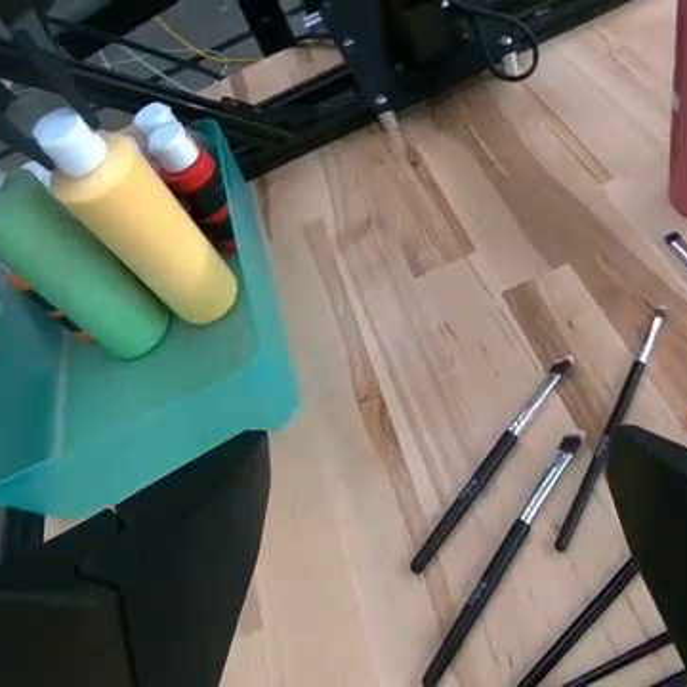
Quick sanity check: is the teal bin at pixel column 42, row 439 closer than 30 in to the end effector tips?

Yes

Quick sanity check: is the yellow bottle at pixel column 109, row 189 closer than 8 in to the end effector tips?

No

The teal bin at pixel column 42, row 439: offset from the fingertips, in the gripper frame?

9.6 in left / 5.8 in down / 10.4 in forward

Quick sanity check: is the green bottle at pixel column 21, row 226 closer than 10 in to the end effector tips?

No

